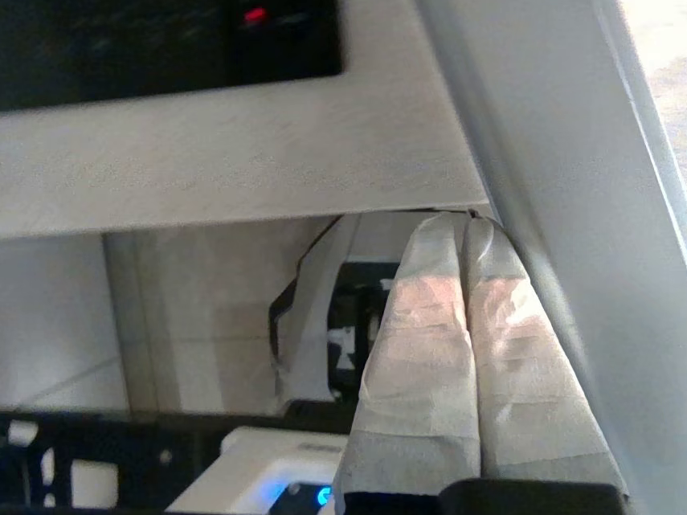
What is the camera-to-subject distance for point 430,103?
361 millimetres

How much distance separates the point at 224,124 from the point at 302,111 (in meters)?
0.061

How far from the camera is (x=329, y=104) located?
379mm

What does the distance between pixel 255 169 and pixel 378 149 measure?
95 millimetres

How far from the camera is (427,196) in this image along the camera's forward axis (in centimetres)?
37.3

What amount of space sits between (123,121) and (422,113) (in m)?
0.232

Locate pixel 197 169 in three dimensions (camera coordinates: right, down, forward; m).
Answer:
(-0.110, -0.068, 0.414)

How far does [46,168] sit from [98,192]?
1.92 inches

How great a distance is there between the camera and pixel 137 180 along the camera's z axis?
0.429 metres

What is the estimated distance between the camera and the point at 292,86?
1.258 ft

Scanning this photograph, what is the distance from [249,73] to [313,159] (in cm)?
7.7

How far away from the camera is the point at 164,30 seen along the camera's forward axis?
401 mm

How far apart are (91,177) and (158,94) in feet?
0.294

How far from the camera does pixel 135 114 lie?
41.9 centimetres

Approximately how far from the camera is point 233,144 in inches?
15.87

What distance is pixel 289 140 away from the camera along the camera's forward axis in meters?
0.391

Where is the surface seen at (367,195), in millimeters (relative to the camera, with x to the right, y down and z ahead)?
(19, -46, 384)

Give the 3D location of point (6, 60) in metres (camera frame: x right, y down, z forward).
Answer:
(-0.261, -0.154, 0.439)
